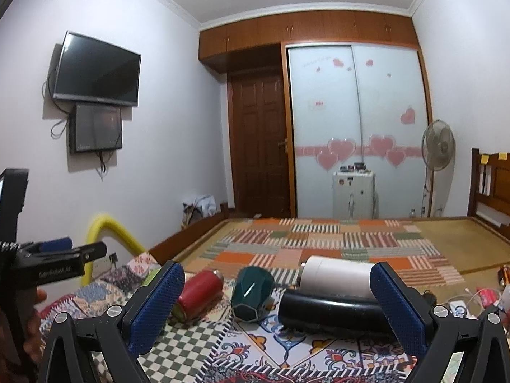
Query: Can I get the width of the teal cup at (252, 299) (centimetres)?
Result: 6.1
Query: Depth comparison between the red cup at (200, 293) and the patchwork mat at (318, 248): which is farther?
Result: patchwork mat
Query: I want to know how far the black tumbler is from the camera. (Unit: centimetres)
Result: 27.0
